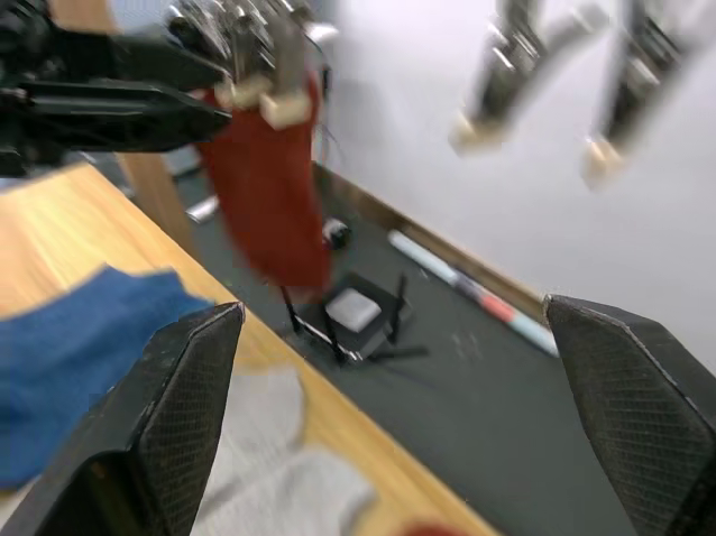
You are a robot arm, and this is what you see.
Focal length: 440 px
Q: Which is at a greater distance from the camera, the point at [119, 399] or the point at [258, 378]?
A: The point at [258, 378]
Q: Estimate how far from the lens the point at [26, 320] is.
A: 0.365 m
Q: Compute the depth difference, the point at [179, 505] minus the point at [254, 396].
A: -0.243 m
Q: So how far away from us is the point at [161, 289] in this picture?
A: 0.387 m
